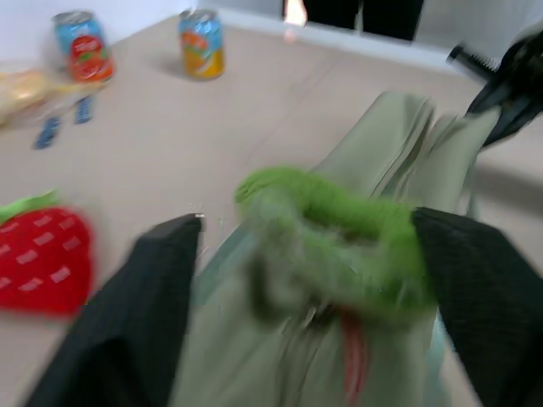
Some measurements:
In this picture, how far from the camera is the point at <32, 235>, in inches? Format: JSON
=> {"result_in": 10.6}
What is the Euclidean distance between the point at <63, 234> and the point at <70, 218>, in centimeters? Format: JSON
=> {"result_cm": 2.0}
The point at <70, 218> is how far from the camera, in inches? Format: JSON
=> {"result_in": 11.5}
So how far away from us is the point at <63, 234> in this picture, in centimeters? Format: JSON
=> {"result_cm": 27.6}
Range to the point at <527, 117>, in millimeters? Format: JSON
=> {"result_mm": 241}
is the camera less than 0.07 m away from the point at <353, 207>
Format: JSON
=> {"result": false}
